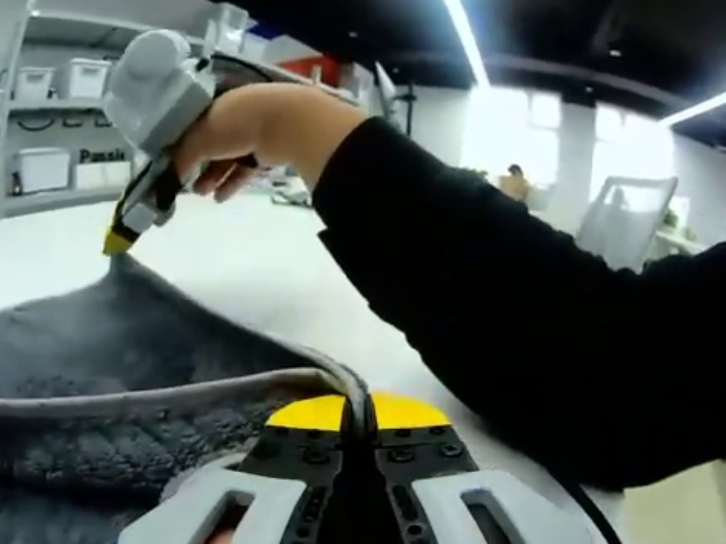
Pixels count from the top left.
- Is the spot at pixel (540, 105) less than 10 feet out from the lens? Yes or no?
- No.
- How long would a straight line from the spot at pixel (159, 106) to the spot at pixel (529, 225) be, in feet?
- 0.7 feet.
- Tell me how far into the scene the spot at pixel (514, 6) sits, measured from the camera. I need it in feet.
- 7.9 feet.
- 20 feet — is the spot at pixel (354, 102) closer than that to the camera? Yes or no?
- Yes.
- Distance of the spot at pixel (109, 148) from the lens, in feet?
- 6.2 feet.
- Report the point-to-point distance between the spot at pixel (354, 102) and the spot at pixel (109, 148). I need it in feet.
- 10.6 feet.
- camera to the spot at pixel (159, 106) distance pls
I need it in feet.
- 0.5 feet.
